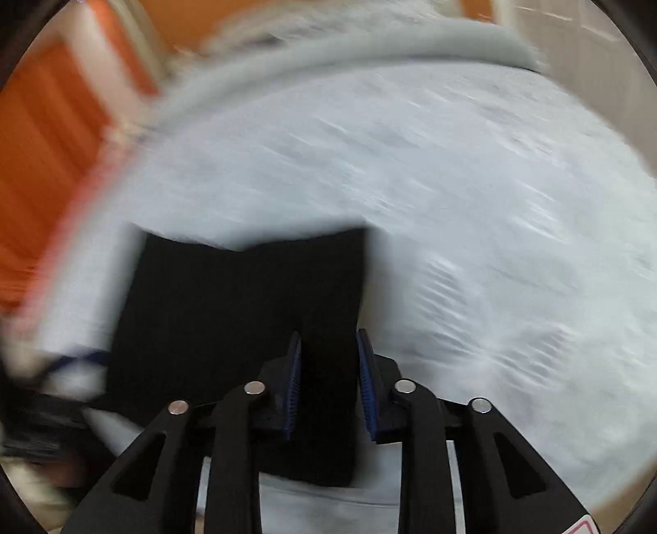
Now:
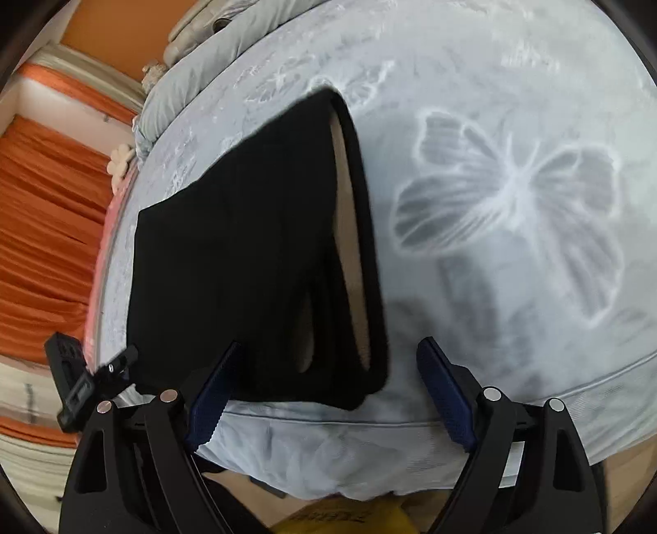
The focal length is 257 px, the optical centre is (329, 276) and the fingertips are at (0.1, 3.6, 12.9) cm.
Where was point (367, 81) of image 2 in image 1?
[387, 194]
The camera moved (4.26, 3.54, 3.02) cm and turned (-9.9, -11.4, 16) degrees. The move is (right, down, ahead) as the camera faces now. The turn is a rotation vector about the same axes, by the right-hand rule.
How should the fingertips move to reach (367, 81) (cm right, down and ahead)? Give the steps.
In image 1: (387, 194)
Lens distortion: too large to triangulate
Depth ≈ 18.3 cm
Right of the camera ≈ 3.4 cm
Down from the camera ≈ -18.0 cm
Offset = (right, down, depth) − fingertips = (3.4, -18.0, 18.3) − (0.1, 3.6, 12.9) = (3.3, -21.6, 5.4) cm
Is that point where the fingertips would close? no
